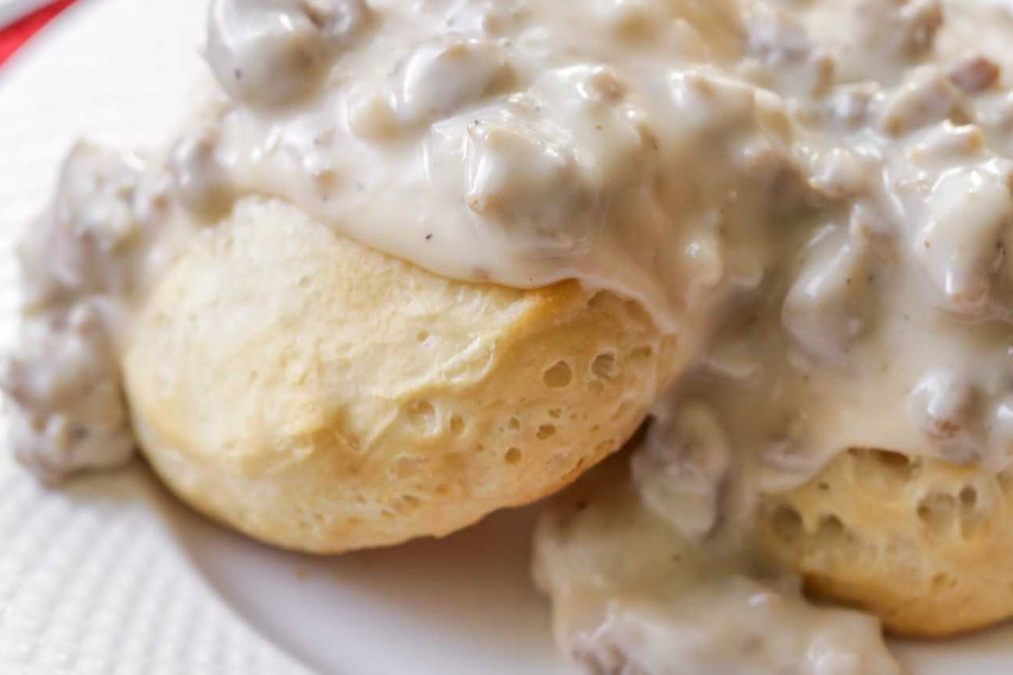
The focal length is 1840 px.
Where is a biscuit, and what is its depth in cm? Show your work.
Location: (372, 383)
Edges: (127, 369), (655, 397)
Size in pixels = √((655 - 127)² + (397 - 369)²) = 529 px
Physical size ≈ 6.8 cm
Distance = focal length × physical size / size in pixels = 1840 × 6.8 / 529 = 23.7 cm
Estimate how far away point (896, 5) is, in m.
0.26
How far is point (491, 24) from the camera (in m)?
0.24
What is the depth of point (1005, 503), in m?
0.24
